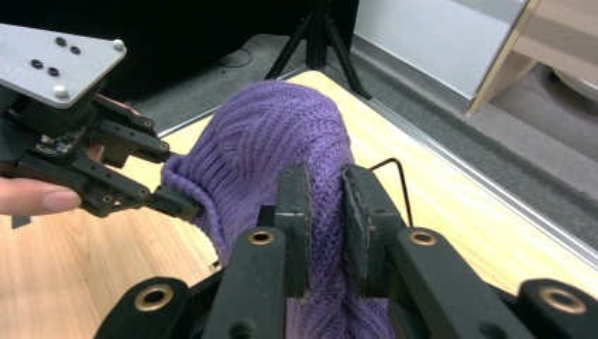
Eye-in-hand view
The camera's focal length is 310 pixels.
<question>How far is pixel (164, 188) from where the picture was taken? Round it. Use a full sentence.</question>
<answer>Relative to the camera, pixel (164, 188) sits at a depth of 22 cm.</answer>
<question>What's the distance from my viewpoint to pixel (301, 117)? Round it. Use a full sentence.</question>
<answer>Pixel (301, 117) sits 13 cm from the camera.</answer>
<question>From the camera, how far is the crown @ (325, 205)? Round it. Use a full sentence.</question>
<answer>Measured from the camera, the crown @ (325, 205) is 10 cm away.</answer>
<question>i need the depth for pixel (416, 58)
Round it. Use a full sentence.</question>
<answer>Pixel (416, 58) sits 145 cm from the camera.</answer>
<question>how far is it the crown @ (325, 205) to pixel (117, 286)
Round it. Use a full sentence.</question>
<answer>The vector from the crown @ (325, 205) to pixel (117, 286) has a length of 36 cm.</answer>
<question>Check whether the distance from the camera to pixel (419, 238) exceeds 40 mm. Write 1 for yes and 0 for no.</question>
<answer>1</answer>
